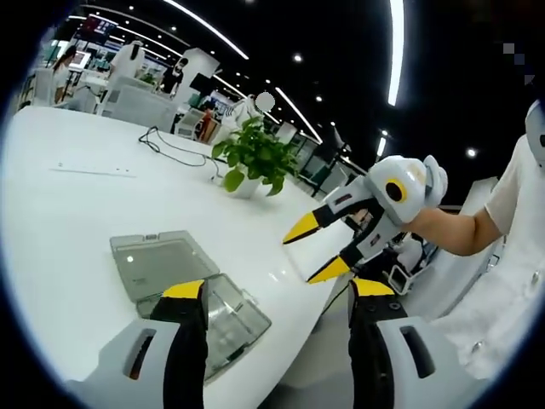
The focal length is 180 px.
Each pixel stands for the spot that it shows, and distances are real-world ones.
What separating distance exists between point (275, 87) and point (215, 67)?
1.95 meters

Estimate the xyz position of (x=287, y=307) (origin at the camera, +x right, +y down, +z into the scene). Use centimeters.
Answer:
(2.3, 22.0, 33.7)

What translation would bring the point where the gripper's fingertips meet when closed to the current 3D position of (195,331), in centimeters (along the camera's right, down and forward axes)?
(-4.2, 0.2, -5.3)

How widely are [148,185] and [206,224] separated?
20.2cm

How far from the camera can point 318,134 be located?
17.528ft

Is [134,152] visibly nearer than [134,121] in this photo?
Yes

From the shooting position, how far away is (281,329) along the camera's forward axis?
27.3cm

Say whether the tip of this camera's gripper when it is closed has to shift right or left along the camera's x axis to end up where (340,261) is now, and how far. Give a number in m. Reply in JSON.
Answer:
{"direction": "right", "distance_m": 0.067}

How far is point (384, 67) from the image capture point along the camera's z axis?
183.6 centimetres

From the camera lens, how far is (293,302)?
361 millimetres

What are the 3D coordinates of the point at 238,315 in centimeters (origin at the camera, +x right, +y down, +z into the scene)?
(-6.4, 18.5, 25.1)

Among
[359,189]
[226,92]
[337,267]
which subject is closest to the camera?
[337,267]

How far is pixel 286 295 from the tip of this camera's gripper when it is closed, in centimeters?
29.8

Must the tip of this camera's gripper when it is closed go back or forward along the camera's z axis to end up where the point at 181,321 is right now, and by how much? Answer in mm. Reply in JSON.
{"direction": "back", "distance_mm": 55}

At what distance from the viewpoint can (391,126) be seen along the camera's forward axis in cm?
313.8

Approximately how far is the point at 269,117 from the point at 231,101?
1358 millimetres

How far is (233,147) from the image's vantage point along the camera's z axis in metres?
0.64

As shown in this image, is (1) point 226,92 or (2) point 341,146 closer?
(2) point 341,146

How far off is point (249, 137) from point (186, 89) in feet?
15.64

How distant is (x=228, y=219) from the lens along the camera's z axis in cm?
52.0

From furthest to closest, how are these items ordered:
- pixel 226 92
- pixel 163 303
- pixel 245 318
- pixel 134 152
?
pixel 226 92 → pixel 134 152 → pixel 245 318 → pixel 163 303

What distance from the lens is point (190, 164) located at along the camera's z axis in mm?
704

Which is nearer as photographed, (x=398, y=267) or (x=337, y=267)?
(x=337, y=267)

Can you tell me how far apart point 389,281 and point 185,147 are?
2.79 meters

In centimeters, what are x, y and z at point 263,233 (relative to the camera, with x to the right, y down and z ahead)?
(-4.2, 9.5, 57.9)

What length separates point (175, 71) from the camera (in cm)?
245.8

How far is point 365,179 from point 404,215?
6.6 centimetres
